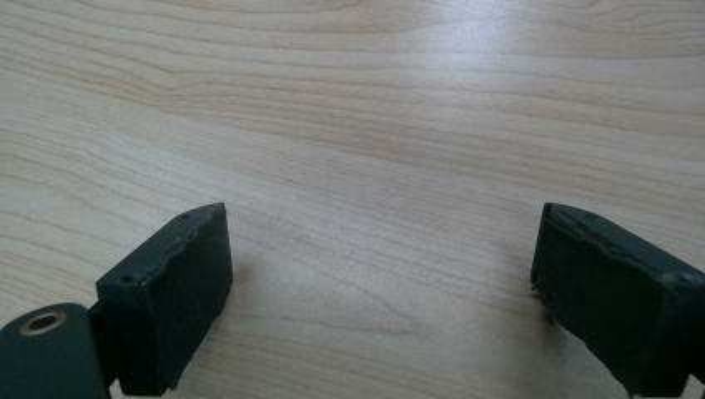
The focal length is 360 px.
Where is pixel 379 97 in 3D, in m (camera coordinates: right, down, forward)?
(0.010, -0.037, 0.132)

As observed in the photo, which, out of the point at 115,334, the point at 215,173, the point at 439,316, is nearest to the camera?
the point at 115,334

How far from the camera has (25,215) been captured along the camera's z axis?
0.359 feet

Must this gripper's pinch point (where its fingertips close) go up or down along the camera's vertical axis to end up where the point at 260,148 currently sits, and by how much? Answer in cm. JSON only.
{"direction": "up", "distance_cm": 2.3}

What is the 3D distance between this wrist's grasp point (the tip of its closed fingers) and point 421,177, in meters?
0.019

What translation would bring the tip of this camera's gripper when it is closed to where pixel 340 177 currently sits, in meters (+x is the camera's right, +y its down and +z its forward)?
(-0.013, -0.014, 0.004)

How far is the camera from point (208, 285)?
7.6 centimetres

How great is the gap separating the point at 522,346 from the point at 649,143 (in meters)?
0.086

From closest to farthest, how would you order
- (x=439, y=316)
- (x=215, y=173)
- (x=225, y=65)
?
(x=439, y=316)
(x=215, y=173)
(x=225, y=65)

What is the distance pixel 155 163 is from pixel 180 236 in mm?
61

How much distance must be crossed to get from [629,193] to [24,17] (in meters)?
0.243

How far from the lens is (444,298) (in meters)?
0.098

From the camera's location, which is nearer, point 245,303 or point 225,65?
point 245,303

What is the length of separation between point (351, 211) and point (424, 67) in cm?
6.8

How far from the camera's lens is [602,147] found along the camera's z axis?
12.1 cm

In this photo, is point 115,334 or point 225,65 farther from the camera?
point 225,65

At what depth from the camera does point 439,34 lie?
149 millimetres

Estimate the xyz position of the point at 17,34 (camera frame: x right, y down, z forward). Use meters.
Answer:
(-0.138, -0.068, 0.149)

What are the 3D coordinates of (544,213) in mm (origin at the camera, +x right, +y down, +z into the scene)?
(44, 3, 82)

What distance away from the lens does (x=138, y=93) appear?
133mm

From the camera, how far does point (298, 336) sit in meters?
0.093

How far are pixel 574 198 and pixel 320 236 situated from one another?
0.080 m

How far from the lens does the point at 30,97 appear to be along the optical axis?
0.435 ft

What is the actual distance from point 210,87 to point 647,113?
0.159 meters

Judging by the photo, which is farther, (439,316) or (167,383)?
(439,316)

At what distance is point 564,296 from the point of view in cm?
7.7

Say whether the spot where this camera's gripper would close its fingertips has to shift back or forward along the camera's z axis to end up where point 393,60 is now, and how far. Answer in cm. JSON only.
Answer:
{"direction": "forward", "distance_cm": 2.9}
